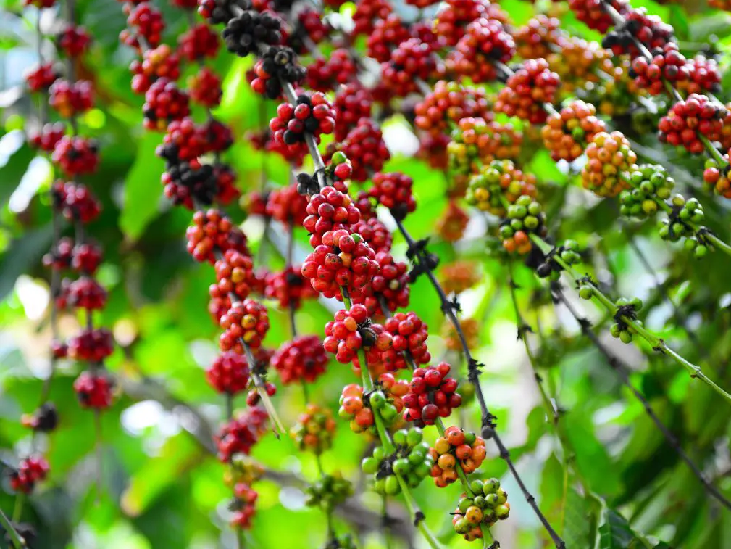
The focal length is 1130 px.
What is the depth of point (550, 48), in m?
1.181
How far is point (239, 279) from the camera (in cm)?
95.4
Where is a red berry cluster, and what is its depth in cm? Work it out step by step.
Pixel: (692, 122)
Endpoints: (658, 138), (725, 109)
Size in the image = sqrt((725 - 658)^2 + (138 - 109)^2) = 73 px
Physical size ≈ 6.0 cm
Depth = focal length * physical size / size in the image = 1130 * 6.0 / 73 = 92.9 cm
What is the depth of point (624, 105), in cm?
112.7
